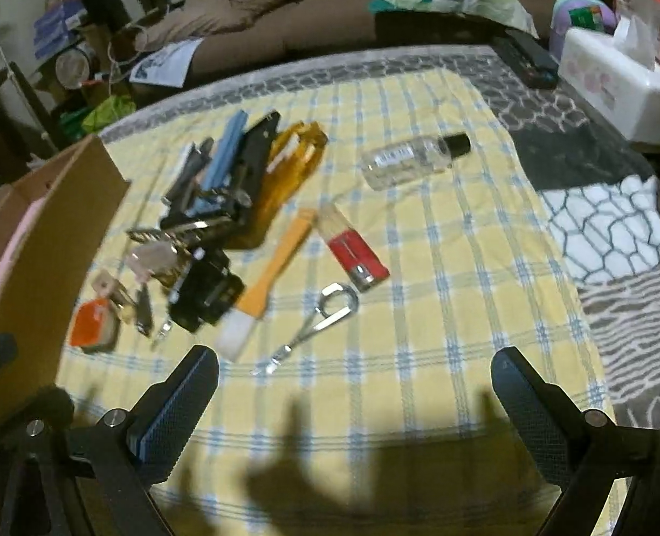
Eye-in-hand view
> Of pixel column 397, row 321 and pixel column 377, row 126, which one is farther from the camera?
I think pixel column 377, row 126.
> How much distance separates the camera from pixel column 410, row 70? A rough figure will do.
It's roughly 0.40 meters from the lens.
> Based on this photo, what's the distance between pixel column 397, row 321 and pixel column 611, row 313? A rough figure will do.
Roughly 0.15 meters.
> Determine whether pixel column 329, row 398 is positioned farther from the camera than pixel column 568, row 117.
no
> Estimate depth: pixel column 611, row 313. A rough figure will do.
0.16 meters, roughly.
> Give me the range from the camera to pixel column 338, row 370. A rough figure will do.
About 0.19 meters from the camera.
